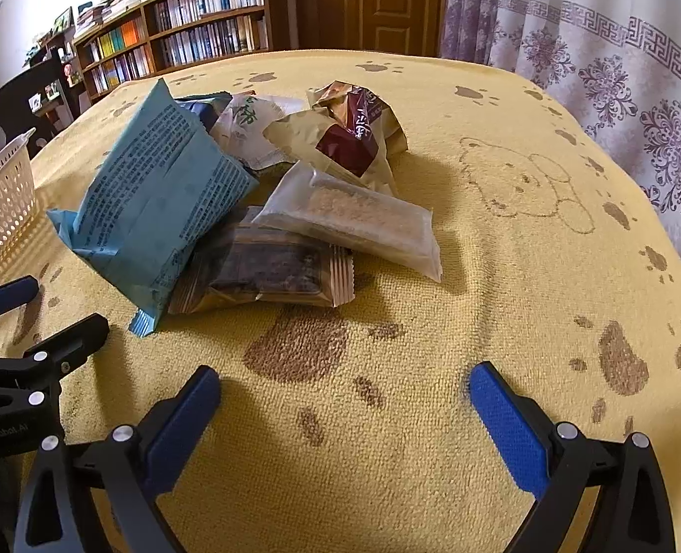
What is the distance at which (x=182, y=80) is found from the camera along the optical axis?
0.37 metres

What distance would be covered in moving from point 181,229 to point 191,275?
0.066 ft

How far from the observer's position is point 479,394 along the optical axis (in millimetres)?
97

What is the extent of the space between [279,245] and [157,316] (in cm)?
6.5

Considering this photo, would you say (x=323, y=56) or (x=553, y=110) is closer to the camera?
(x=553, y=110)

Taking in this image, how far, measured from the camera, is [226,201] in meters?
0.14

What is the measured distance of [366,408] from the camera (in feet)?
0.34

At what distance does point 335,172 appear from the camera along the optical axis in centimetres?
13.9

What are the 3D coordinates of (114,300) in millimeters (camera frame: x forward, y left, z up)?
(134, 124, -13)

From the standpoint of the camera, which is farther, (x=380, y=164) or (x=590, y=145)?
(x=590, y=145)

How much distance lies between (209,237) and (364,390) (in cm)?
9.4

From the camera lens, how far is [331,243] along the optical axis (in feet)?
0.43

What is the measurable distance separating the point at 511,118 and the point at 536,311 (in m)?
0.24

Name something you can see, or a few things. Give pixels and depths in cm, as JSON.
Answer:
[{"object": "brown bar", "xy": [268, 271], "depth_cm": 12.1}]

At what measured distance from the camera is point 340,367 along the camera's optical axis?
11.4 cm

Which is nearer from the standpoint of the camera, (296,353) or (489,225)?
(296,353)

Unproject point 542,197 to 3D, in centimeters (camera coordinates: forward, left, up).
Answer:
(17.5, -14.1, 5.6)

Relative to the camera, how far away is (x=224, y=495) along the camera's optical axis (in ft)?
0.27
